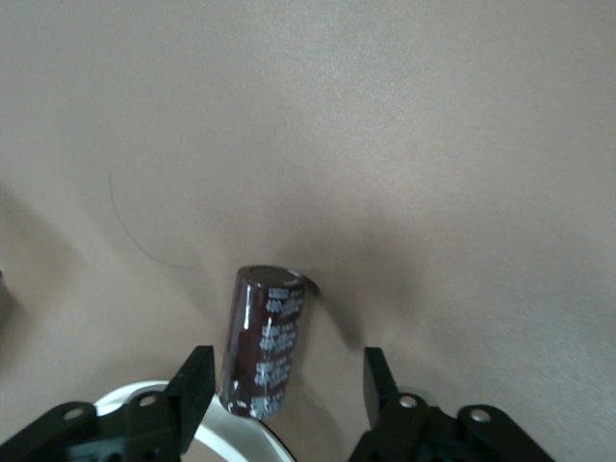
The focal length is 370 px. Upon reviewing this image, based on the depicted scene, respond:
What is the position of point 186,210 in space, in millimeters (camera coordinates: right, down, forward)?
(-61, -12, 182)

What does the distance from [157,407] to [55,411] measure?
1.08 inches

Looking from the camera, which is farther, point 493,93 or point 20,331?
point 20,331

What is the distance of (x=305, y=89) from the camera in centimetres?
15.9

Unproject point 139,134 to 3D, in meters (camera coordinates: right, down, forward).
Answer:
(-0.085, -0.050, 0.182)

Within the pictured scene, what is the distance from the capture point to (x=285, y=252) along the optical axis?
17.2 cm

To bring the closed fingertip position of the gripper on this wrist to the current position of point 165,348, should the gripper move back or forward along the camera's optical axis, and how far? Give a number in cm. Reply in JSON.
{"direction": "forward", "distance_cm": 3.3}

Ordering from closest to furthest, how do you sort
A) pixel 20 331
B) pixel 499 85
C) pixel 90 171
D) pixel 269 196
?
1. pixel 499 85
2. pixel 269 196
3. pixel 90 171
4. pixel 20 331

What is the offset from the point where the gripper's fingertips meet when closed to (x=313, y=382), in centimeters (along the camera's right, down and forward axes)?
(1.1, 0.9, 1.4)

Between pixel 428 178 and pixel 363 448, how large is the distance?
10.5 cm

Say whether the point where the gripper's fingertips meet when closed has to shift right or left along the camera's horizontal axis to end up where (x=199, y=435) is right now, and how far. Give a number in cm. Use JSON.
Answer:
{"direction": "left", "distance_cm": 4.2}

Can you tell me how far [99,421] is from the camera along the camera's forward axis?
4.27 inches

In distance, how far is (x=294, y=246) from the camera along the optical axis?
171 millimetres

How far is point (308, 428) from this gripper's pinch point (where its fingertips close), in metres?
0.039

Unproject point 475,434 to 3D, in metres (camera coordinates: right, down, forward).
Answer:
(0.043, 0.052, 0.096)

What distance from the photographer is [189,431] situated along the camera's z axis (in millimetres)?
127

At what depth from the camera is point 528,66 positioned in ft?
0.452

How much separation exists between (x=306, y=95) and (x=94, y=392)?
0.662ft

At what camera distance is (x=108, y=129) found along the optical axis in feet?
0.611

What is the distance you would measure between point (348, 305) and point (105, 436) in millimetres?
102

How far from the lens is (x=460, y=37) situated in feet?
0.466

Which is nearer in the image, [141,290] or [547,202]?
[547,202]

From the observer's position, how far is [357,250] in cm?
16.4

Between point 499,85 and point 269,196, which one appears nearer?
point 499,85

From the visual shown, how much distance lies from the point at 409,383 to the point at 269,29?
167 mm

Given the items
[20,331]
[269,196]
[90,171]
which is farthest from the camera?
[20,331]

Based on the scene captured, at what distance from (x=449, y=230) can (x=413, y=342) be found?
0.168 feet
